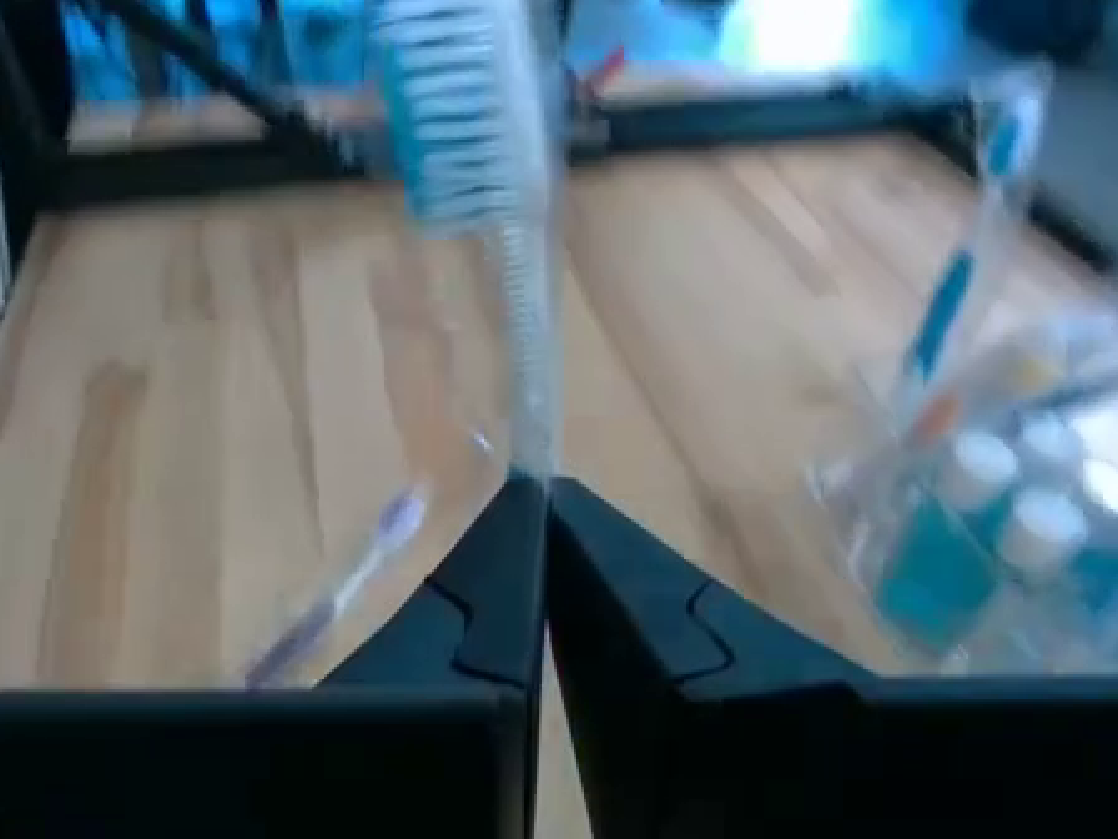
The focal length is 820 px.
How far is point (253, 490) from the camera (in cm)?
40.6
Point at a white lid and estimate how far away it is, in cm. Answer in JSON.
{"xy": [1046, 530], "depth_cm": 27.3}
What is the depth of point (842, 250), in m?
0.566
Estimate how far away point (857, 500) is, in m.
0.392
